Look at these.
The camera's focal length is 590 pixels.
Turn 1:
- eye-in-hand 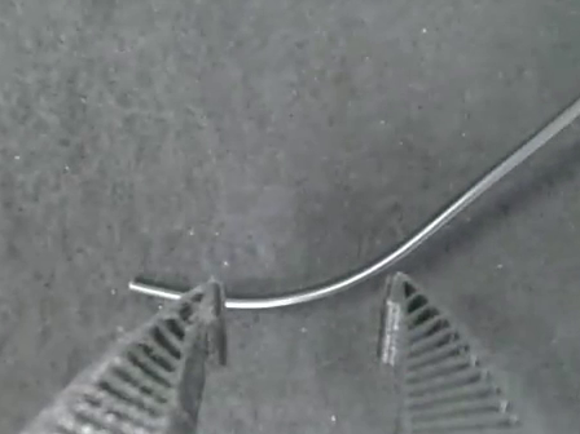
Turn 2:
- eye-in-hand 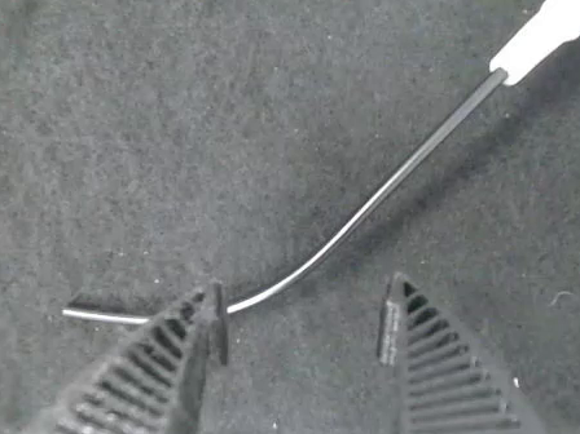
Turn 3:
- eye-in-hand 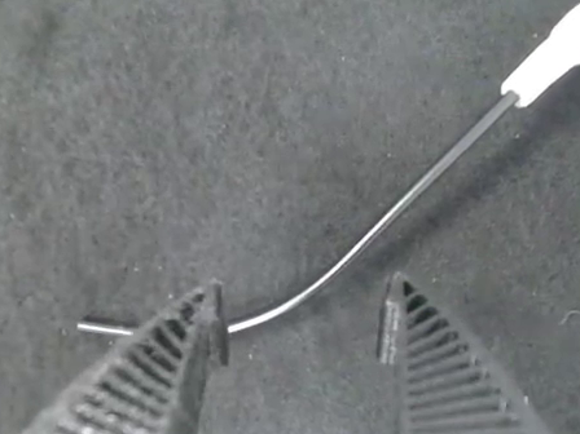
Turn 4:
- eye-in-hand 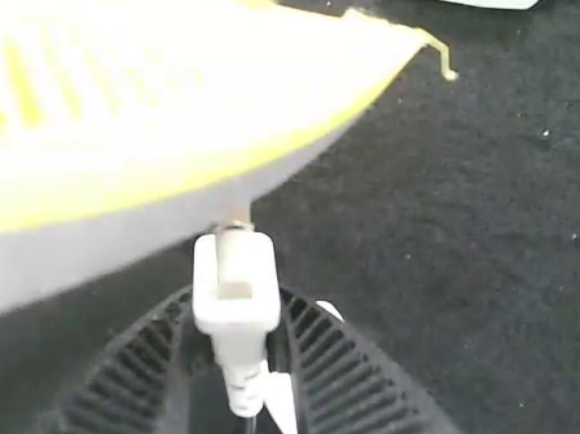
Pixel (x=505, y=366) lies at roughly 172mm from the camera.
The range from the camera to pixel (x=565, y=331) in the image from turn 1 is 145mm.
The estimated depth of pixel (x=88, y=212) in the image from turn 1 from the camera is 157mm.
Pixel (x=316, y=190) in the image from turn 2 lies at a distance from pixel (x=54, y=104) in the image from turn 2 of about 74mm.
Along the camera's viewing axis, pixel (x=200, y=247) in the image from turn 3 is 157mm out.
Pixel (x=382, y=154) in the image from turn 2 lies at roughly 149mm from the camera.
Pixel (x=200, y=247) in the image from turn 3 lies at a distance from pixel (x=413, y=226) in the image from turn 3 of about 56mm.
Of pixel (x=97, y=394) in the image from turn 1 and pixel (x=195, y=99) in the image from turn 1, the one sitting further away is pixel (x=195, y=99) in the image from turn 1.
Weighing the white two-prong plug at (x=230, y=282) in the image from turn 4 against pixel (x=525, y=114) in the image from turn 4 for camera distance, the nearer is the white two-prong plug at (x=230, y=282) in the image from turn 4.
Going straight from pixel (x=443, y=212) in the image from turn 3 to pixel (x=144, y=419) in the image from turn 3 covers 92mm.
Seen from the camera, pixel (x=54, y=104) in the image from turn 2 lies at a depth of 157mm.
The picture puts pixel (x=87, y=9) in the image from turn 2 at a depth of 156mm.
